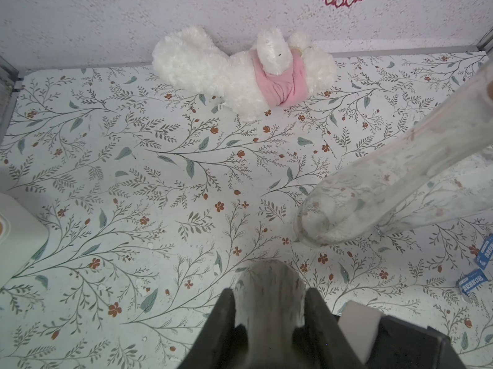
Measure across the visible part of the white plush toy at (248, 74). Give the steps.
True size ≈ 30.5 cm
Edge pixels: (155, 72), (336, 76)
Apparent size = √((336 − 155)² + (76 − 72)²) = 181 px
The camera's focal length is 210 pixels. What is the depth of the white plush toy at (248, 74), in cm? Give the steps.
Depth = focal length × true size / apparent size = 210 × 30.5 / 181 = 35.4 cm
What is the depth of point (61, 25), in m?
0.401
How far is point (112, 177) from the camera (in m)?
0.366
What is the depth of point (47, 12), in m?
0.380
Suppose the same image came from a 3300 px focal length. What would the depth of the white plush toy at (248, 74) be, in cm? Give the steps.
Depth = focal length × true size / apparent size = 3300 × 30.5 / 181 = 556.1 cm
